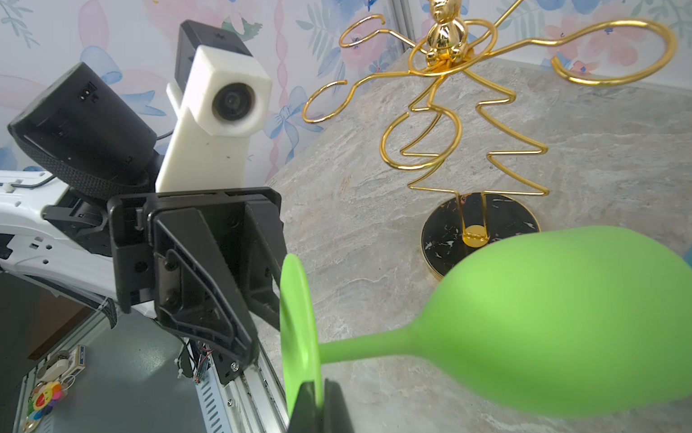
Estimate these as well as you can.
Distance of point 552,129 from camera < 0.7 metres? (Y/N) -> Y
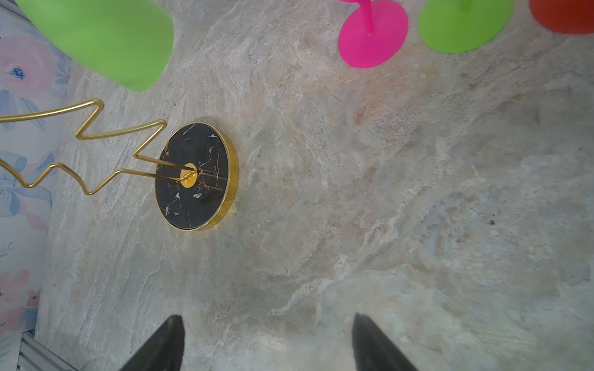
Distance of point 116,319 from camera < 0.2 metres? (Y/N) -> N
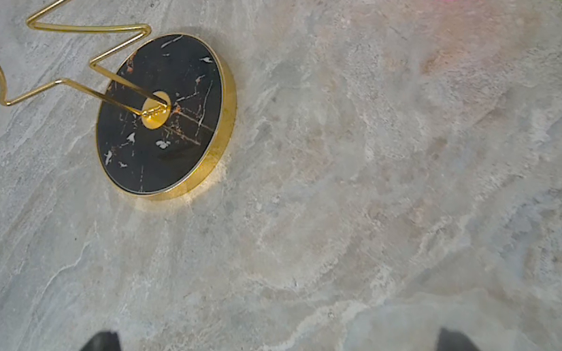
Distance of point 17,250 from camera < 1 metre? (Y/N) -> Y
